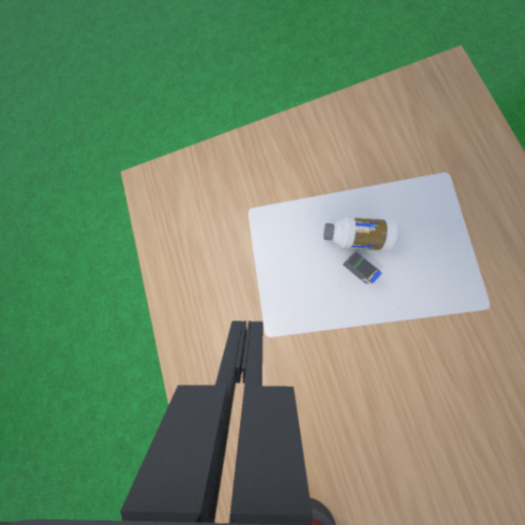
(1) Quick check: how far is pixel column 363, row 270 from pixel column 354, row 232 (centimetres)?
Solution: 6.3
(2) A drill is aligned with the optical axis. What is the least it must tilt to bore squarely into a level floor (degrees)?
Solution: 10
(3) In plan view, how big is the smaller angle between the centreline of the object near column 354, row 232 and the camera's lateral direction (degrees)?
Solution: 6
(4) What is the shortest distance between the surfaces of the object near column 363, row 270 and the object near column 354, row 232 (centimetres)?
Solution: 0.8
